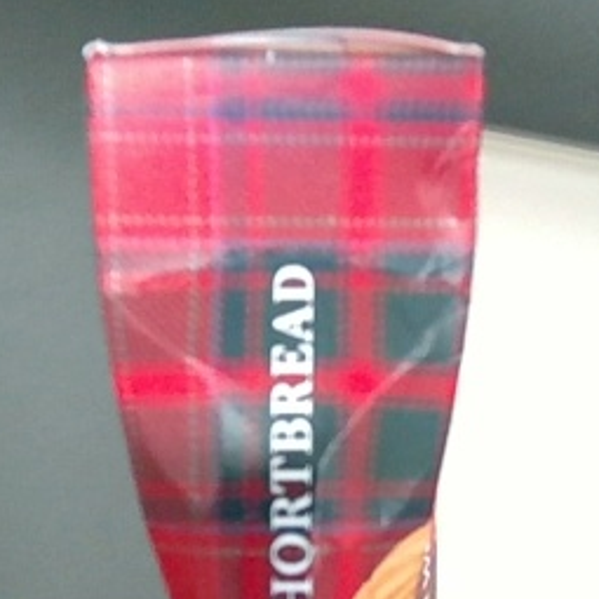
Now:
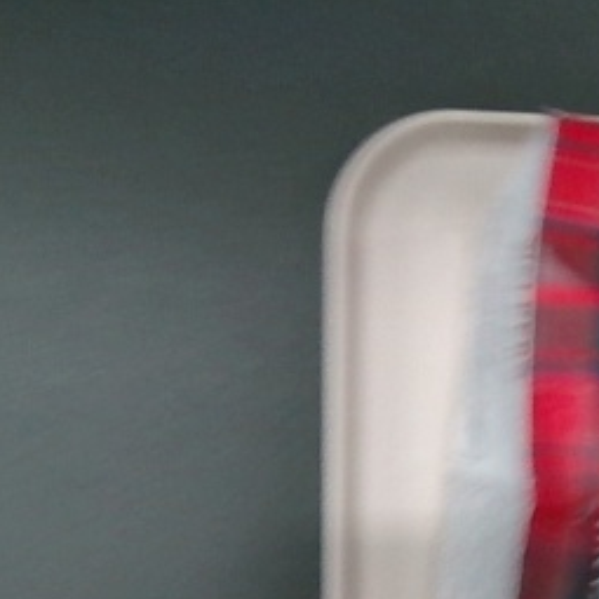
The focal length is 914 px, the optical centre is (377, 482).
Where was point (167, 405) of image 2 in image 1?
hidden
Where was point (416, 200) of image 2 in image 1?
hidden
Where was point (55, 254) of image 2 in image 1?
hidden
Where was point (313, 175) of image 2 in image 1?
hidden
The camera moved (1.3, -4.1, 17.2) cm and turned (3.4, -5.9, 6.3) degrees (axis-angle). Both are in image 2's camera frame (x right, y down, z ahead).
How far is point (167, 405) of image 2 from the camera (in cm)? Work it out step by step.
Same point in image 1: hidden, so can't triangulate
Depth by eye ≈ 26.1 cm
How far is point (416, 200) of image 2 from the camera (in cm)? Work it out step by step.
Same point in image 1: hidden, so can't triangulate
Depth by eye ≈ 26.4 cm
